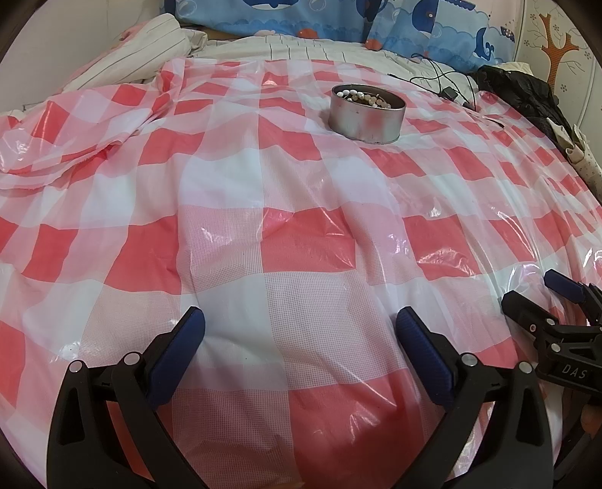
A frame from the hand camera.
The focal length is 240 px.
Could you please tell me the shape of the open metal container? The open metal container is round, like a short cylinder.
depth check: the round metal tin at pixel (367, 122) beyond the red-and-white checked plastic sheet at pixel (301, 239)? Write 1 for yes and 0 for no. 1
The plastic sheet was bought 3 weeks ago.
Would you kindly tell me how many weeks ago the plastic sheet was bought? 3 weeks ago
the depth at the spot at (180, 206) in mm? 132 mm
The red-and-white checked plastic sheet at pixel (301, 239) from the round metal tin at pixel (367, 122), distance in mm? 184 mm
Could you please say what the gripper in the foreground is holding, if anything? It isn't holding anything.
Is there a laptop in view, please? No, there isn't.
